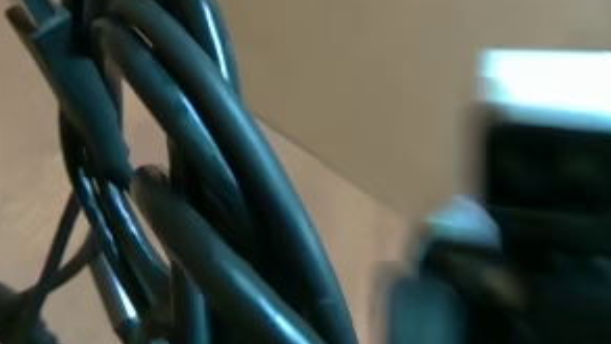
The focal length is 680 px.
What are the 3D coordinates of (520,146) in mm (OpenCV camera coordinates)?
(53, -7, 179)

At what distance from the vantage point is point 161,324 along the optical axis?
0.281ft

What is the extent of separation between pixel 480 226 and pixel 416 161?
0.691 m

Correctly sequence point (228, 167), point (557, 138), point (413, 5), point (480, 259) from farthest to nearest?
point (413, 5) → point (480, 259) → point (557, 138) → point (228, 167)

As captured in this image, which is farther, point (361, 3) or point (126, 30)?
point (361, 3)

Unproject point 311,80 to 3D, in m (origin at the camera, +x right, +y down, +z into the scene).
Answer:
(0.006, -0.116, 0.853)

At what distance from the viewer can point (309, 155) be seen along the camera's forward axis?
0.910 meters

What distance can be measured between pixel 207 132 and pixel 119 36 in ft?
0.067

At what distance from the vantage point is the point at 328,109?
871 mm

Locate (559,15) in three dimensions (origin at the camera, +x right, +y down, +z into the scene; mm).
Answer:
(274, -171, 760)

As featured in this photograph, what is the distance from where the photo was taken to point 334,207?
0.862m

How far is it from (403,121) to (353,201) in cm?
12.2

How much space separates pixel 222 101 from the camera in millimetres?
88

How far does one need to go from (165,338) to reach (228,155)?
0.024 metres

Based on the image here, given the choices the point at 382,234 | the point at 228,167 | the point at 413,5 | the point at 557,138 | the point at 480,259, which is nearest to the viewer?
the point at 228,167

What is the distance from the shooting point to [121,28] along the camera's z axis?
94 millimetres

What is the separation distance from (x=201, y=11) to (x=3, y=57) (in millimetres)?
676

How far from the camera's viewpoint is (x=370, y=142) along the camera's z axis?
0.887m

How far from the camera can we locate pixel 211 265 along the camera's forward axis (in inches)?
3.13

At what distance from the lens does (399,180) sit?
2.986ft

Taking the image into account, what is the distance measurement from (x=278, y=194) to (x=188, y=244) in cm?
1.4

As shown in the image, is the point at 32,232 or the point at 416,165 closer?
the point at 32,232

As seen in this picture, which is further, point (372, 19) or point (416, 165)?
point (416, 165)
